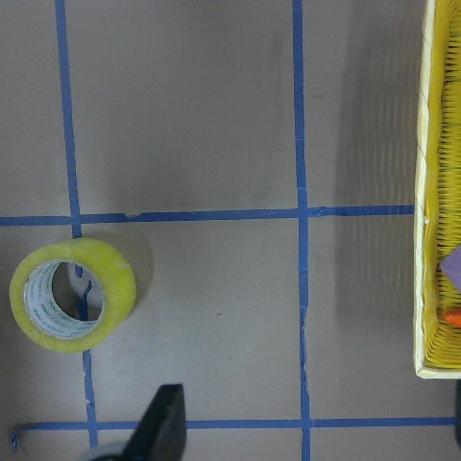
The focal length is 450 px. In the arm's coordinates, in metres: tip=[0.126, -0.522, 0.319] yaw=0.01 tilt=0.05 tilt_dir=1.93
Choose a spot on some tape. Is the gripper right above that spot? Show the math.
Tape: pixel (53, 328)
Going straight down, the gripper lands at: (303, 268)
Gap right in the image ≈ -0.260 m
Gap up in the image ≈ -0.052 m
Image right, in the arm's axes = (cos(yaw), sin(yaw)) = (cos(0.01), sin(0.01)) = (1.000, 0.010)
Image up, in the arm's axes = (-sin(yaw), cos(yaw)) = (-0.010, 1.000)
Move = gap right · image right + gap up · image up = -0.260 · (1.000, 0.010) + (-0.052) · (-0.010, 1.000) = (-0.259, -0.055) m
Target = tip + move = (0.126, -0.522) + (-0.259, -0.055) = (-0.133, -0.577) m
Distance to move = √((-0.259)² + (-0.055)²) = 0.265 m
Lined up (within 0.02 m)? 0.265 ≥ 0.02, so no
